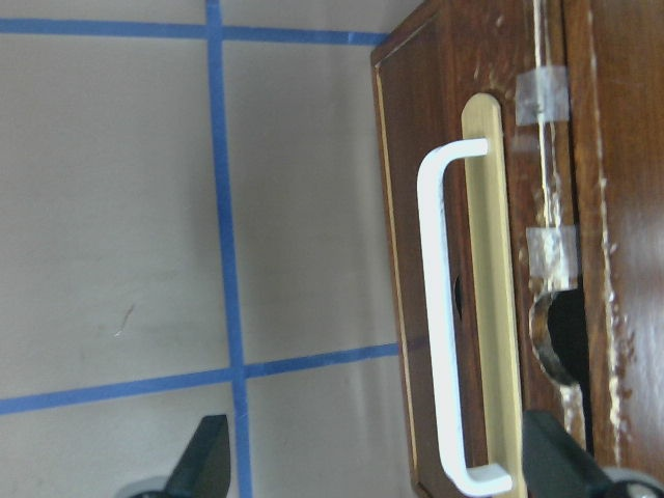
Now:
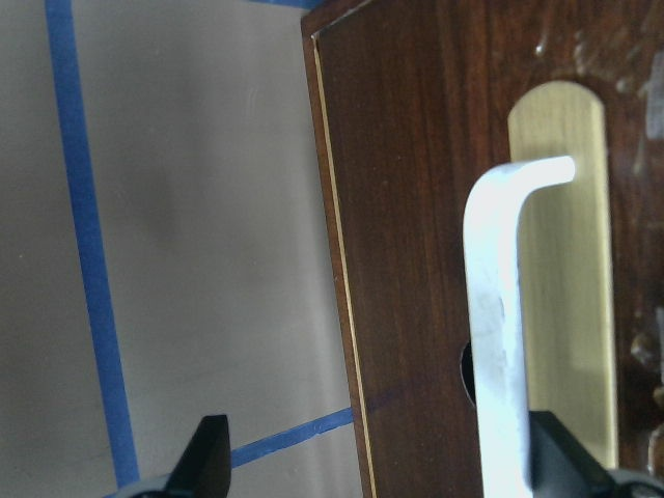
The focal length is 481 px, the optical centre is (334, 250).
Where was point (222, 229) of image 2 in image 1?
[307, 201]
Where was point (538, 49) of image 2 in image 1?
[475, 74]
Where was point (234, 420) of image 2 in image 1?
[308, 335]
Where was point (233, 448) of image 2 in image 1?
[305, 355]
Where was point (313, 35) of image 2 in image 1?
[376, 65]
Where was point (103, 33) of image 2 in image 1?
[238, 73]
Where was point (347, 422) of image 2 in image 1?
[393, 354]
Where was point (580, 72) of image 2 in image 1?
[492, 87]
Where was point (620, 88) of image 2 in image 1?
[506, 96]
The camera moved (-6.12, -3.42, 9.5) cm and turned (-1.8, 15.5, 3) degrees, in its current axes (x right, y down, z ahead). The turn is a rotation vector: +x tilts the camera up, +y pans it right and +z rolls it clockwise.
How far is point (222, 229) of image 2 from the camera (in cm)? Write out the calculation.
Same point in image 1: (307, 201)
Lens distortion: small
Without the rotation = (307, 201) rotated by (1.8, -15.5, -3) degrees = (168, 188)
Disparity in x = 168 - 222 = -54 px
Pixels from centre = 168 - 334 = -166 px
Depth = (focal length * move right - pixels from centre * move ahead) / disparity = (481 * (-6.12) - (-166) * 9.5) / (-54) = (-2943.72 - (-1577)) / (-54) = -1366.72 / (-54) = 25.3 cm
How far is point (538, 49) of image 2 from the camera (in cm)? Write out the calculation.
Same point in image 1: (475, 74)
Lens distortion: small
Without the rotation = (475, 74) rotated by (1.8, -15.5, -3) degrees = (333, 60)
Disparity in x = 333 - 538 = -205 px
Pixels from centre = 333 - 334 = -1 px
Depth = (focal length * move right - pixels from centre * move ahead) / disparity = (481 * (-6.12) - (-1) * 9.5) / (-205) = (-2943.72 - (-9.5)) / (-205) = -2934.22 / (-205) = 14.3 cm
